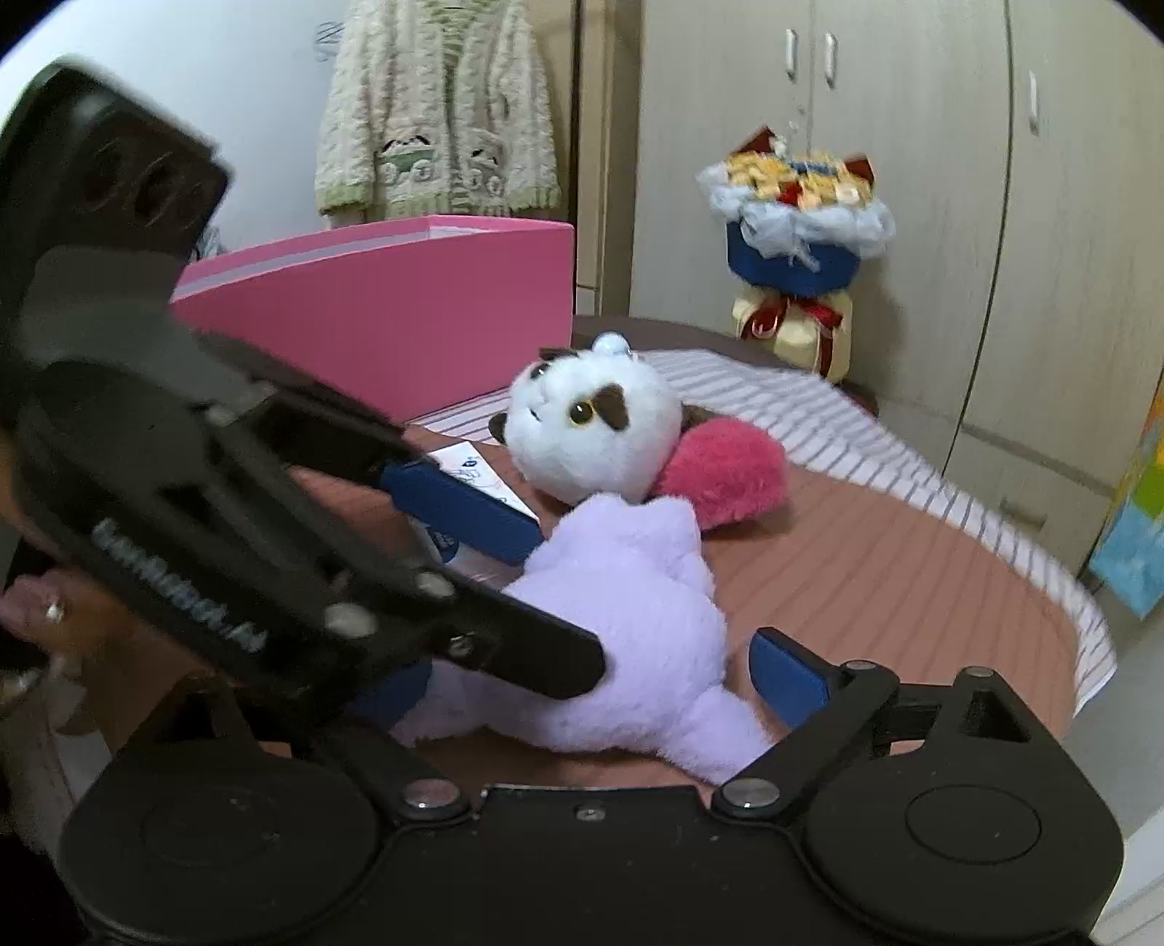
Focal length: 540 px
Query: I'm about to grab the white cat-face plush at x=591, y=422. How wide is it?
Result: Approx. 7.2 cm
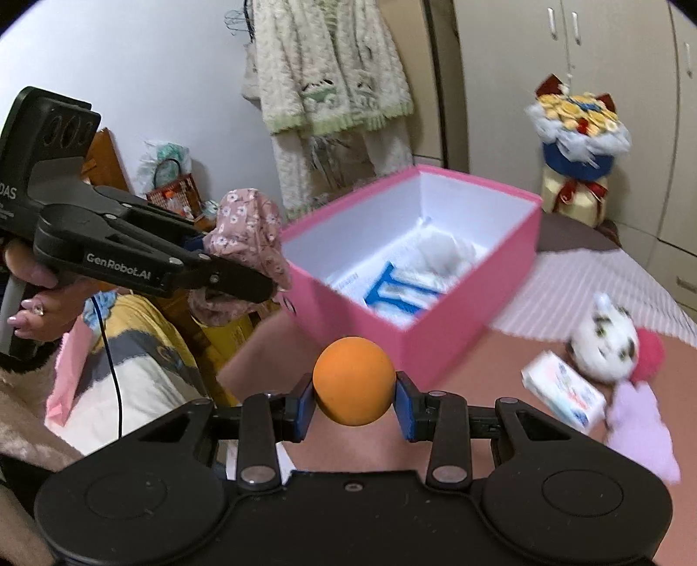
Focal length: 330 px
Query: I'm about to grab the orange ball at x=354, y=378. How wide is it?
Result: Approx. 3.3 cm
